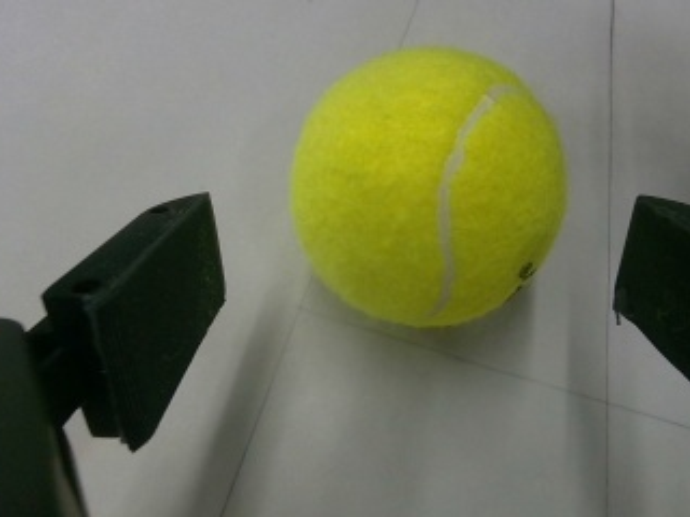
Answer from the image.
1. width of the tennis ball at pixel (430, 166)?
about 60 millimetres
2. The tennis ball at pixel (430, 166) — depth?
about 87 millimetres
